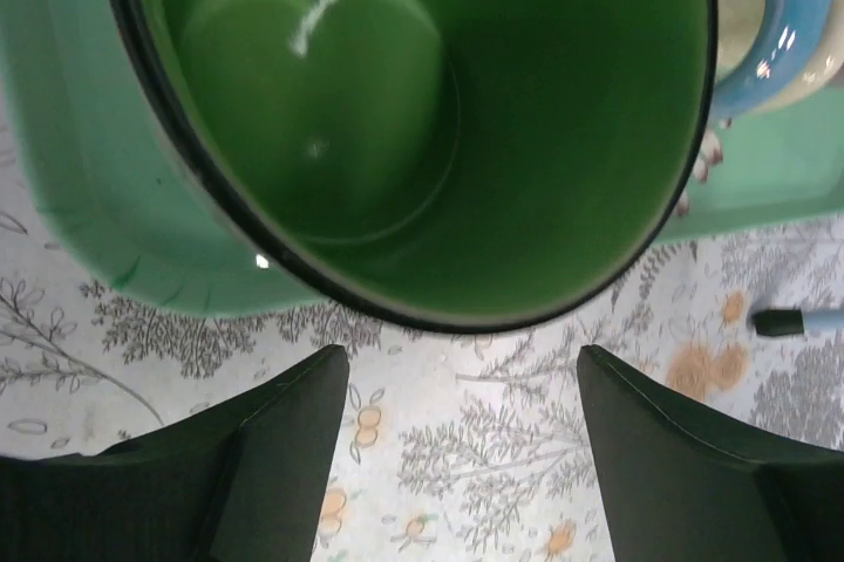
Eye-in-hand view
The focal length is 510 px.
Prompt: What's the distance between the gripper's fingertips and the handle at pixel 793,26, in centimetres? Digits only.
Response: 12.1

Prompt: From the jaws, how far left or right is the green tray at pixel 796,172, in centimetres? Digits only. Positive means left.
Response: -20.7

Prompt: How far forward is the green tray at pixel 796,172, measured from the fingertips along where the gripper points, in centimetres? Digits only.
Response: 17.7

